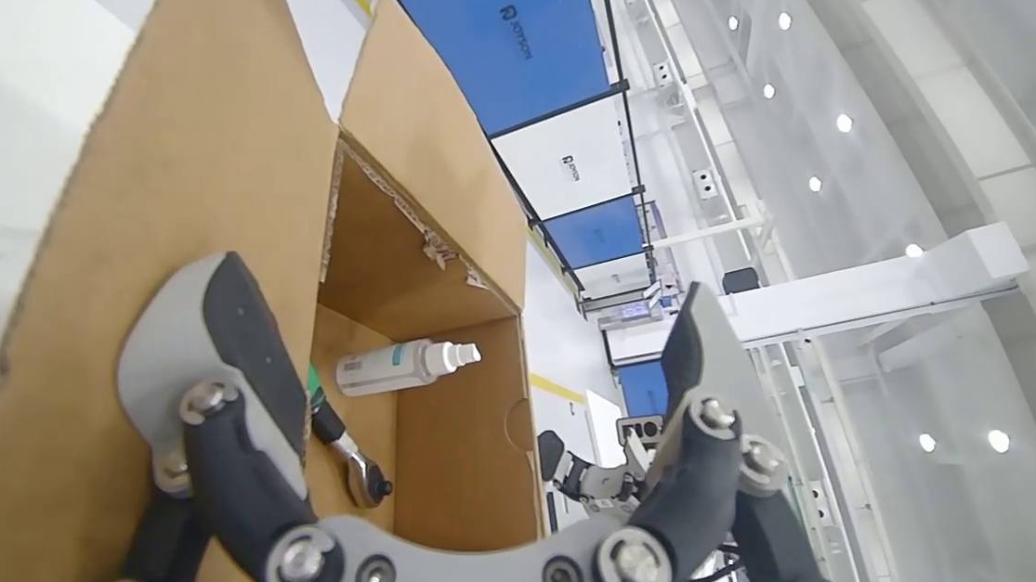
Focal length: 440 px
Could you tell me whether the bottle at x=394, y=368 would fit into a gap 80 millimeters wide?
yep
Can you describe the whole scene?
A two-fingered gripper is held over an open cardboard box containing a white bottle and a ratchet-like tool. Behind it is a bright indoor space with blue and white partition panels, small ceiling lights and another robot gripper in the background. The view is tilted, so the room appears turned on its side.
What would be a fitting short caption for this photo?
Robot gripper over an open box
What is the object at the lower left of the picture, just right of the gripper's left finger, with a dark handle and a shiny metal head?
A ratchet wrench
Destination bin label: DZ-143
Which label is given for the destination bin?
DZ-143
